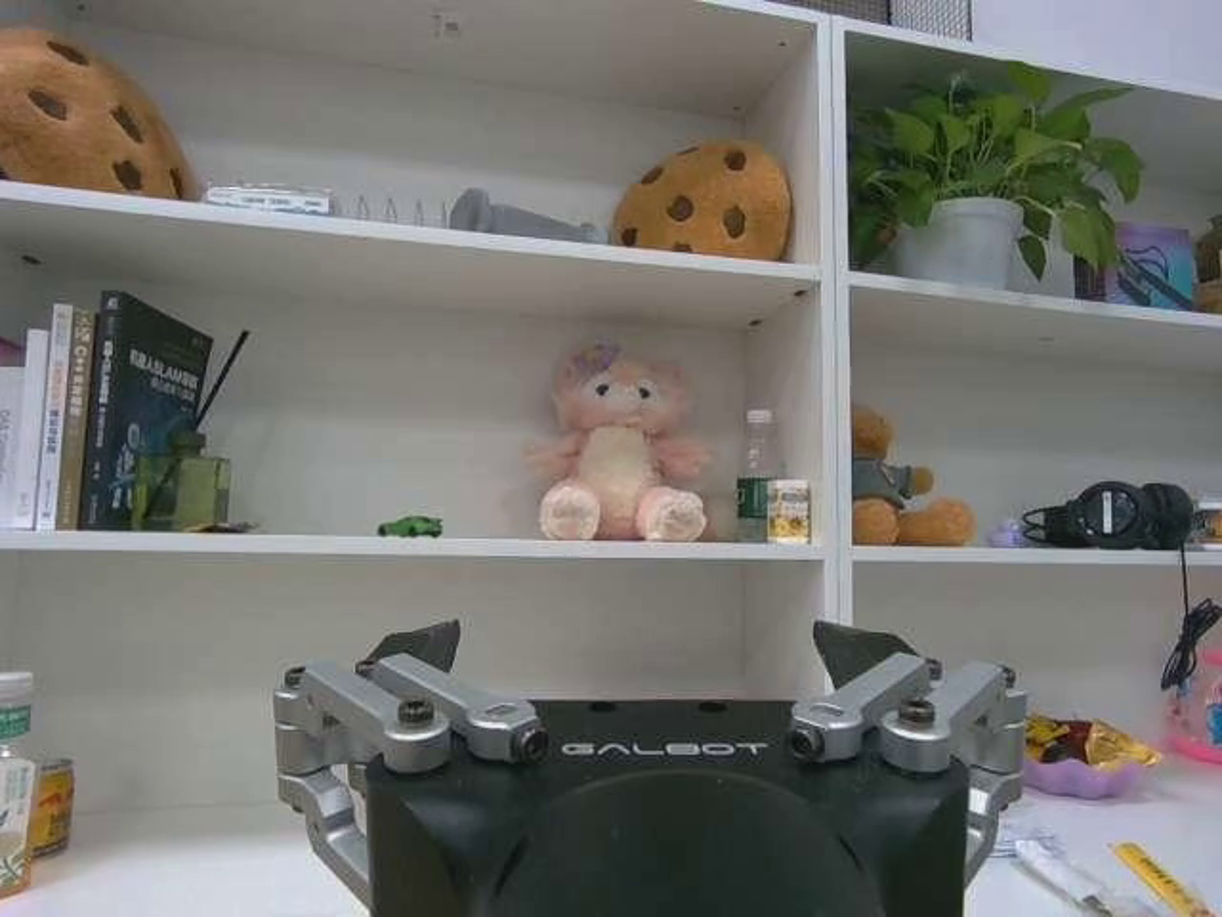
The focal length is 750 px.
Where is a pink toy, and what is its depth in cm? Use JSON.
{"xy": [621, 409], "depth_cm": 97.8}
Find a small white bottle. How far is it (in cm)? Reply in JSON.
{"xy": [760, 463], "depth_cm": 98.9}
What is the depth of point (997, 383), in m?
1.253
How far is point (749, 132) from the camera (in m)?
1.153
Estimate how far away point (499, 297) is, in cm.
99.7
